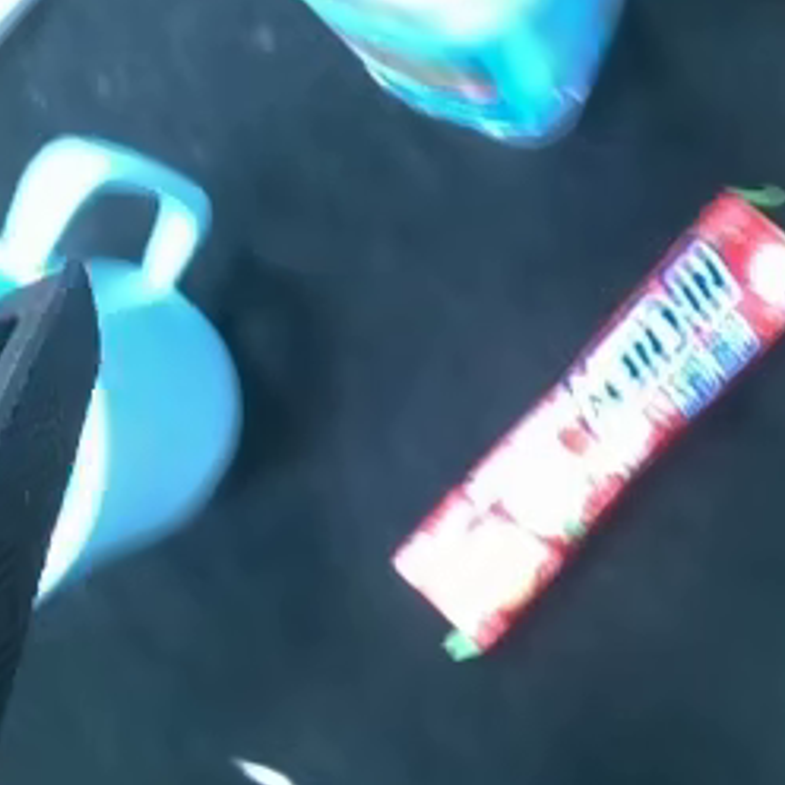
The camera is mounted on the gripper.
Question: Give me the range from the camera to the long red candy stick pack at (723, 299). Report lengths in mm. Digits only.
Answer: 243

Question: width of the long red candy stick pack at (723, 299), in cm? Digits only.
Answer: 2.8

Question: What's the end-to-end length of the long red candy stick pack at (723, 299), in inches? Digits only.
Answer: 4.9

